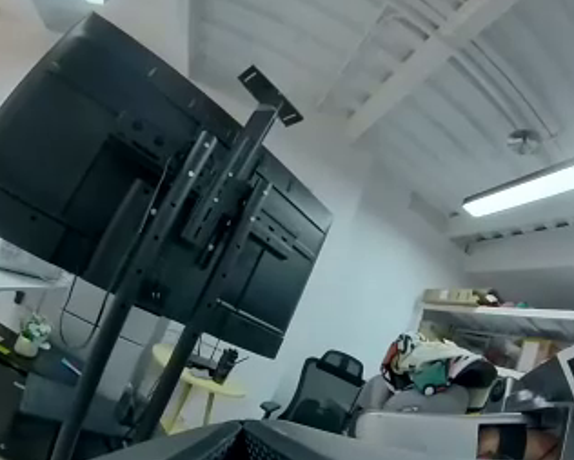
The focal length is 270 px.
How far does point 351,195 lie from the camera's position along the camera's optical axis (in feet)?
8.24

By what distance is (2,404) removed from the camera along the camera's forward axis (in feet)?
2.08

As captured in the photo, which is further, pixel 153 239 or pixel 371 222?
pixel 371 222

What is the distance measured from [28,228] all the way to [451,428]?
2.697 feet

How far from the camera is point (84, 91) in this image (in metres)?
0.61

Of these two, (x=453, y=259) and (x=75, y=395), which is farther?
(x=453, y=259)

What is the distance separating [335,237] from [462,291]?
4.203 ft

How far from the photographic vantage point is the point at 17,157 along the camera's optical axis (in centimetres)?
50.0

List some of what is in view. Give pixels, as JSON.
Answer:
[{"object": "stand", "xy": [188, 213]}]

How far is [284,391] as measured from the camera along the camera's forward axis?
76.55 inches

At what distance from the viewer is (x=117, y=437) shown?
558 mm

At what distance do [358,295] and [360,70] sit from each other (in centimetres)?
184.5

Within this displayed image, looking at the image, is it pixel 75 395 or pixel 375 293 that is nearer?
pixel 75 395

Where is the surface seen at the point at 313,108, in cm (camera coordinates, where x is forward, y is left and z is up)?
(249.5, -25.3, 111.5)

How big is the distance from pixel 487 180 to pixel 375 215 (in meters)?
1.13

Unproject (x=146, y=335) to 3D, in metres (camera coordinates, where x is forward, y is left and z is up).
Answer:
(1.350, 0.795, -0.586)

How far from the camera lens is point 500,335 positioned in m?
2.40

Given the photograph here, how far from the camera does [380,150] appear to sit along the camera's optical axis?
8.910 feet
